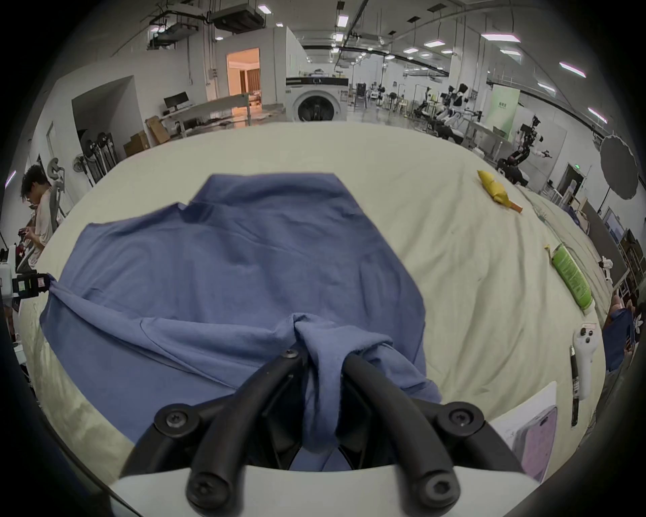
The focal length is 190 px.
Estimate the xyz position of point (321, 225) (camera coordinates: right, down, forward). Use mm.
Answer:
(-1, -36, 207)

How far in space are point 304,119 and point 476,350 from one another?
2.12 m

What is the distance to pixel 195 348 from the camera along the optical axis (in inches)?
3.71

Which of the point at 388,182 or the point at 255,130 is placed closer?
the point at 388,182

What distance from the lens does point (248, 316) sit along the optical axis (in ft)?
0.50

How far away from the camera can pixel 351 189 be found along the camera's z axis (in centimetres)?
27.7

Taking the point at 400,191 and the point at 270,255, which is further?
the point at 400,191

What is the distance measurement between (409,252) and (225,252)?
20.1 centimetres

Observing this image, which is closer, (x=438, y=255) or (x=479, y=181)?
(x=438, y=255)

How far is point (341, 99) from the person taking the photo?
4.495 feet

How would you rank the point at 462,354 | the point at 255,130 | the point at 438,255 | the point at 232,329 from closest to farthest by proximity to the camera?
the point at 232,329 < the point at 462,354 < the point at 438,255 < the point at 255,130

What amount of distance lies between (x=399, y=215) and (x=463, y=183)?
0.27 meters

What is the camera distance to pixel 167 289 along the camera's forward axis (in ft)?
0.53

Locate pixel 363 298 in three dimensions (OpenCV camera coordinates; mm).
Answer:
(34, 34, 160)

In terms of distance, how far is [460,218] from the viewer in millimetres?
248

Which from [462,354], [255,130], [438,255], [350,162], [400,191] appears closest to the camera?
[462,354]

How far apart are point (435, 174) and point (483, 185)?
16.5cm

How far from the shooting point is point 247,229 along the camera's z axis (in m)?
0.20

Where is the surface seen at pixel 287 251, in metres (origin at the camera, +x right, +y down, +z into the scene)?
(-0.035, -0.007, 0.189)

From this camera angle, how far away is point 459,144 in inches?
124.06

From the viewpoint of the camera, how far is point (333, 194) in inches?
8.92

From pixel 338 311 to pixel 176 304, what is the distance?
160mm

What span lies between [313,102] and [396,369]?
7.030 ft
